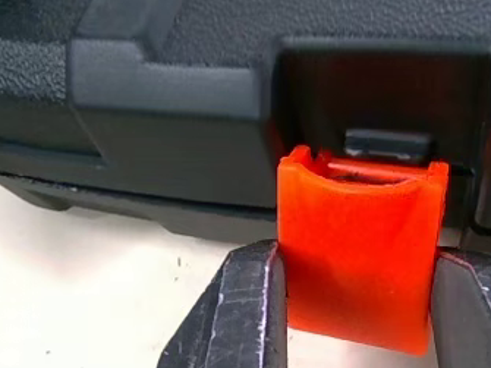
Any idea how wide the small orange latch located at column 359, row 223 is in millimetres? Reply in plain English. -> The small orange latch located at column 359, row 223 is approximately 27 mm in width.
How much distance separates the camera from the small orange latch located at column 359, row 223 in millimetres? Reply in plain English. -> Seen from the camera, the small orange latch located at column 359, row 223 lies at a depth of 96 mm.
